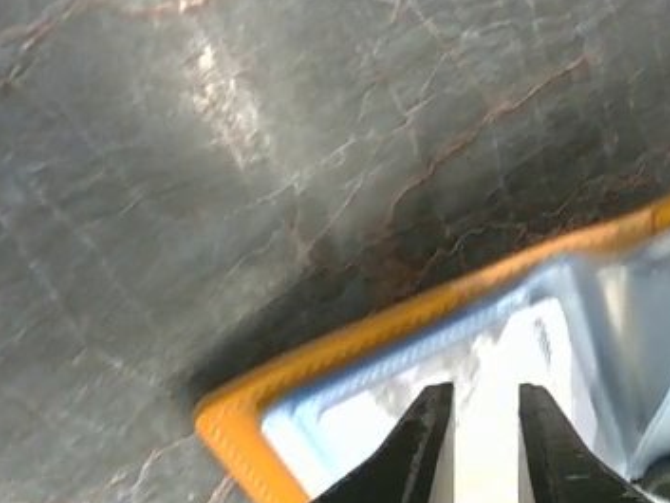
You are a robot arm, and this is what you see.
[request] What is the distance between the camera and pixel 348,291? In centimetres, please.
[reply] Estimated at 18.0 centimetres.
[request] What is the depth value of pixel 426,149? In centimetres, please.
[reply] Depth: 17.5 centimetres.
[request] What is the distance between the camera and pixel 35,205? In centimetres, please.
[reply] Approximately 14.7 centimetres.
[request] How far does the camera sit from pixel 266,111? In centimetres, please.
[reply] Roughly 15.8 centimetres from the viewpoint.
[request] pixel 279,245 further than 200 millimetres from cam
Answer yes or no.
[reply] no
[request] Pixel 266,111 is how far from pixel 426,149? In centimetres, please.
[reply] The distance is about 3.6 centimetres.
